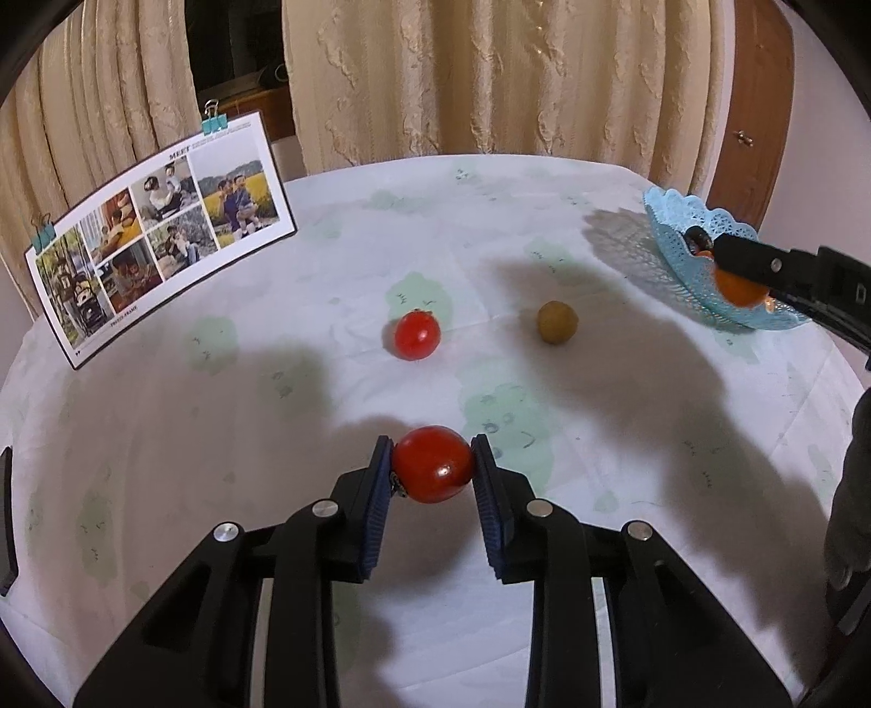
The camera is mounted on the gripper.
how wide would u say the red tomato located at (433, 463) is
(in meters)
0.027
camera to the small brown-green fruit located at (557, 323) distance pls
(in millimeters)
186
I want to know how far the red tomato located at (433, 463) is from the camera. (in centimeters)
10.6
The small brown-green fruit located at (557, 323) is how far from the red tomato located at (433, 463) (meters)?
0.121
